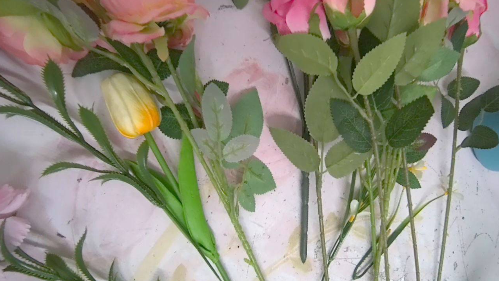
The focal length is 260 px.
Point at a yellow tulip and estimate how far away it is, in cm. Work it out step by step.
Location: (130, 106)
Edge pixels: (110, 113), (149, 94)
Size in pixels = sqrt((149 - 110)**2 + (113 - 94)**2) = 43 px
True size ~ 2.9 cm
Depth = focal length * true size / size in pixels = 260 * 2.9 / 43 = 17.5 cm
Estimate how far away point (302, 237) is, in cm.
27.4
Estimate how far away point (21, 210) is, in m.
0.190
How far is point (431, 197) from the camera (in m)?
0.351
